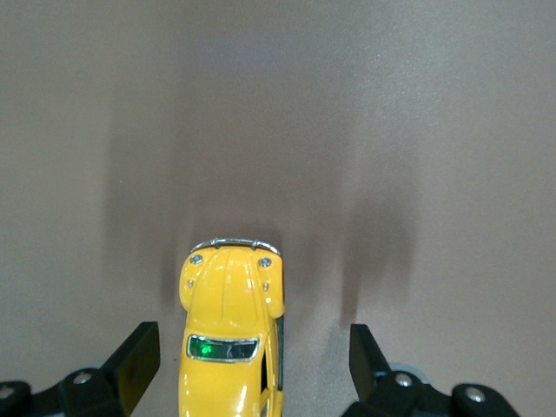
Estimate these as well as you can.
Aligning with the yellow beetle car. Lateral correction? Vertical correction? Left by 1.0 centimeters, then up by 3.3 centimeters.
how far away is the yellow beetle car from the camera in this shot Roughly 14.3 centimeters.
